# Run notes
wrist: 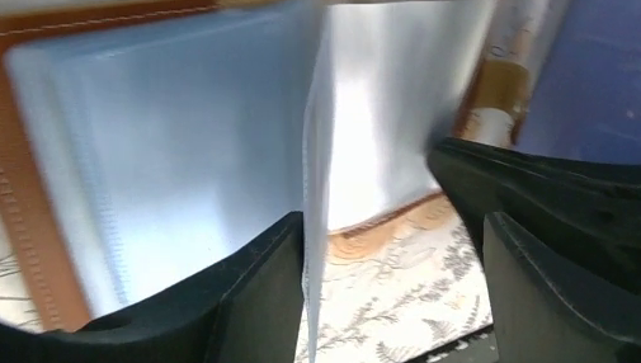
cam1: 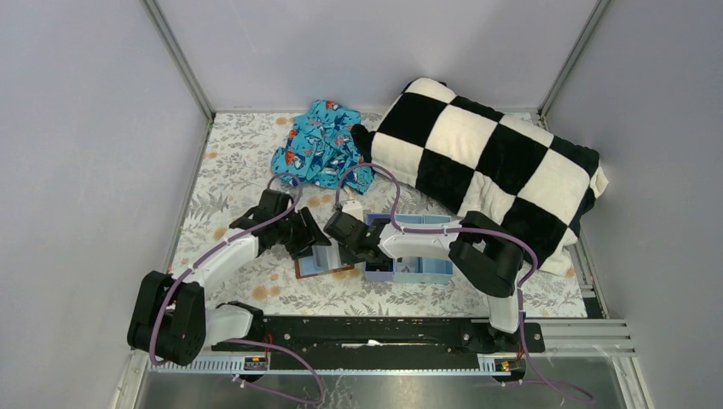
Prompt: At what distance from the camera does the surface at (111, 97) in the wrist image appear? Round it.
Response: 15 cm, roughly.

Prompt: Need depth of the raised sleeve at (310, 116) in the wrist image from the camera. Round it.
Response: Close to 17 cm.

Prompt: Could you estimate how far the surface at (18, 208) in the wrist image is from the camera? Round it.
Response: Roughly 15 cm from the viewpoint.

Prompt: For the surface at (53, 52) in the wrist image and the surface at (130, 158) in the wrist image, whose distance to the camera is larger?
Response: The surface at (130, 158) in the wrist image is the more distant one.

